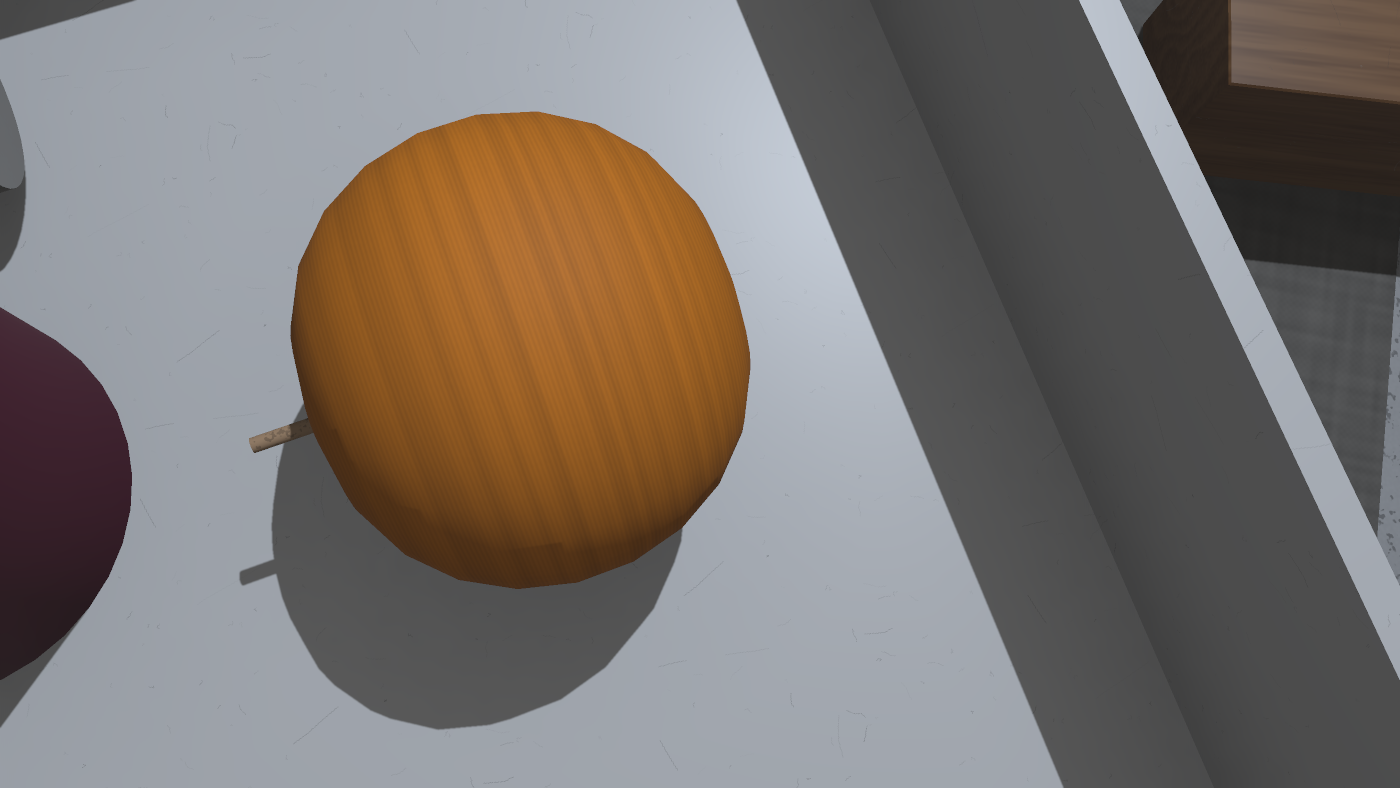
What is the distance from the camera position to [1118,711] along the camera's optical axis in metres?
0.234

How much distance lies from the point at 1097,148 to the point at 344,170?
14.1cm

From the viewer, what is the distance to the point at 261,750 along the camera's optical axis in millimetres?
222

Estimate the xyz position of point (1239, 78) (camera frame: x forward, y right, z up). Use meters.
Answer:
(0.224, 0.096, 0.056)

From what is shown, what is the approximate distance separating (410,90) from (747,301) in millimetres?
79

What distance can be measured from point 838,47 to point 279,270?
0.120m

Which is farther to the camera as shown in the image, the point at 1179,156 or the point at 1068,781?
the point at 1068,781

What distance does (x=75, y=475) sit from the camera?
0.206 meters

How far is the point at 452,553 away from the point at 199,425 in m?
0.079

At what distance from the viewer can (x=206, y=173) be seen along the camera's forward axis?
244 millimetres

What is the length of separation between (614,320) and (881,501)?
89 millimetres

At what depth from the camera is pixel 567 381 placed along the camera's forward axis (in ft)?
0.548

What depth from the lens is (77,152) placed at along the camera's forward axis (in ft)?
0.799

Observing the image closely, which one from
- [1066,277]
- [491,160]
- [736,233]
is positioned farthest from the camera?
[736,233]

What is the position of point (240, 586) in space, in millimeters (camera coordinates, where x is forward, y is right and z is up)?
(228, -83, -35)

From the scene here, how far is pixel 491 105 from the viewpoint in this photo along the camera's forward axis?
0.825ft

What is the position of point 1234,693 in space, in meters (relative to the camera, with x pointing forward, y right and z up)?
(0.212, 0.090, -0.050)

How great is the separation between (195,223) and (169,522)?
57 millimetres

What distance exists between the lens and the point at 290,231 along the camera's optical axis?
24.3 cm

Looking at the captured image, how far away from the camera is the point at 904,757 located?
0.753 feet

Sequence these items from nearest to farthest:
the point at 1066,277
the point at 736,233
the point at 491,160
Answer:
the point at 491,160, the point at 1066,277, the point at 736,233

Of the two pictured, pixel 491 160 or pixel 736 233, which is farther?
pixel 736 233

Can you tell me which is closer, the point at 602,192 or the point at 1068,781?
the point at 602,192
